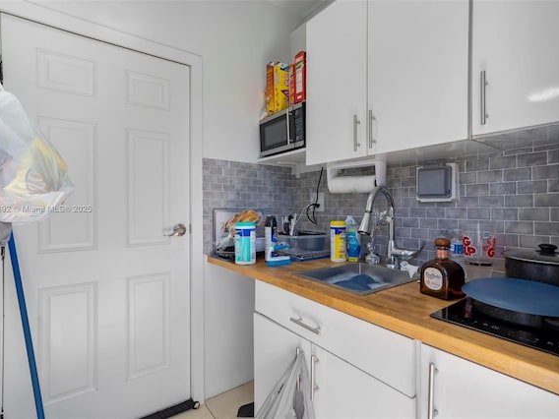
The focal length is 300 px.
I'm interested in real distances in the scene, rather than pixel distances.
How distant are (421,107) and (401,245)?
71 centimetres

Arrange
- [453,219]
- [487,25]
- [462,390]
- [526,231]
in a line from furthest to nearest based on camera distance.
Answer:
1. [453,219]
2. [526,231]
3. [487,25]
4. [462,390]

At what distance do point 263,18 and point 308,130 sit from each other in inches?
39.7

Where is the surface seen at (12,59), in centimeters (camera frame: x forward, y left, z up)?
(129, 114, 64)

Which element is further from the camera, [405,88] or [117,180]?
[117,180]

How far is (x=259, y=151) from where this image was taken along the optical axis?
6.56 ft

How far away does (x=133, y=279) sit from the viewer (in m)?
1.58

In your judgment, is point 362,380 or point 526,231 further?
point 526,231

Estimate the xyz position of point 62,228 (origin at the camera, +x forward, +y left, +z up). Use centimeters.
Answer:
(140, 100, -9)

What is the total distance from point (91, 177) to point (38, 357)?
0.84 metres

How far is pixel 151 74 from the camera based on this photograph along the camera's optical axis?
1.61 m

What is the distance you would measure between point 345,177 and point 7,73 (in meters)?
1.58

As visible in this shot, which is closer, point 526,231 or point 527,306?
point 527,306

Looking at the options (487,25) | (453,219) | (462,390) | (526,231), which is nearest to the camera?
(462,390)

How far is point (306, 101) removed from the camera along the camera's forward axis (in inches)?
61.5

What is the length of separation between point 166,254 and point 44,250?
54cm

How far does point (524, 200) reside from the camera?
3.60 feet

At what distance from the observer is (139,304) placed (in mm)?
1597

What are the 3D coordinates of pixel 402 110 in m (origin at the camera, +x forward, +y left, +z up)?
(1.12, -0.46, 0.37)

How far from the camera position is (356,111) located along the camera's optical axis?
1.29 m

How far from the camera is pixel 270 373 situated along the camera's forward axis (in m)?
1.32

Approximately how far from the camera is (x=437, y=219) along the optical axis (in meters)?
1.36

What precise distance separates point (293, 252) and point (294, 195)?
60 cm
